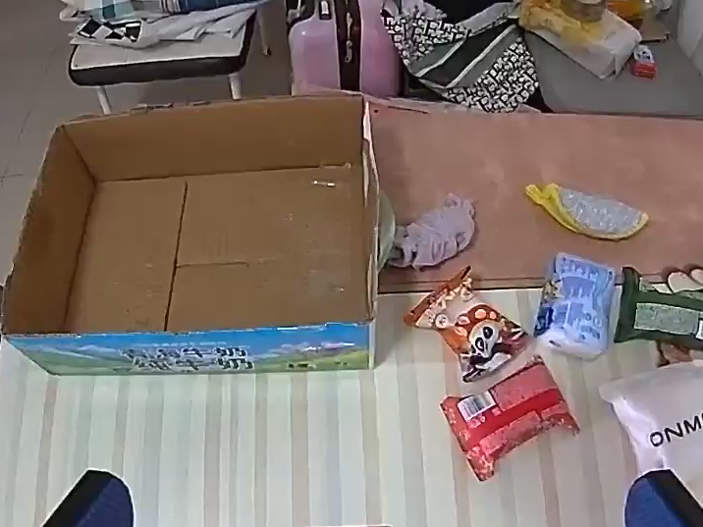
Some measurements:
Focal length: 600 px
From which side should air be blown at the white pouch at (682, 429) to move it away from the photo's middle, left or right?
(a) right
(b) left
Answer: (b) left
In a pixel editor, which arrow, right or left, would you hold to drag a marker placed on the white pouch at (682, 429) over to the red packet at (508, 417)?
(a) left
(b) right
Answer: (a) left
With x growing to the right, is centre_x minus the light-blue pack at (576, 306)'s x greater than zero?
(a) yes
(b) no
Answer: (b) no
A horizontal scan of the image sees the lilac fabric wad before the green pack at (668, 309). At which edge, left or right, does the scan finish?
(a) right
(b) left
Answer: (a) right
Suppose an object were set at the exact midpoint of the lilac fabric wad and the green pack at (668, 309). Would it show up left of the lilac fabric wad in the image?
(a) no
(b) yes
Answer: (a) no
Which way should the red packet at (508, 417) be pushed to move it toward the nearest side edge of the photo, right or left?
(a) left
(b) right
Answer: (b) right
